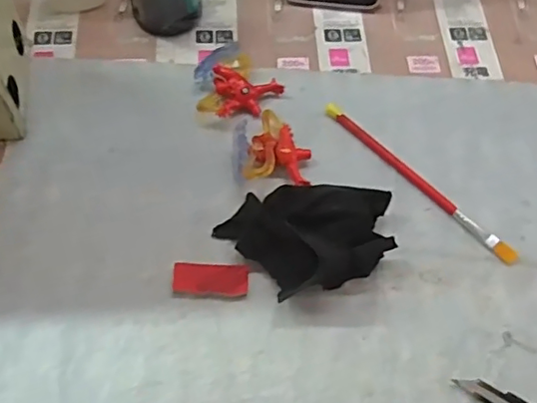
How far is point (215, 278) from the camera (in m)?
0.33
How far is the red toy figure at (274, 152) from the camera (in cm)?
36.1
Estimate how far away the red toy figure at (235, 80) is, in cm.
38.4
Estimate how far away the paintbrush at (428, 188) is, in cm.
36.7
